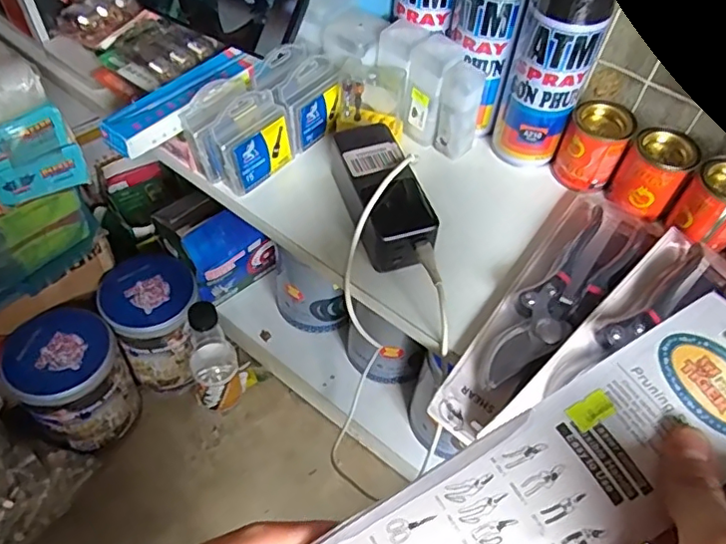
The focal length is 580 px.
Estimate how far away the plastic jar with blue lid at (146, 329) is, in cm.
74.7
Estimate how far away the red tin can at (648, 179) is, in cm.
51.1
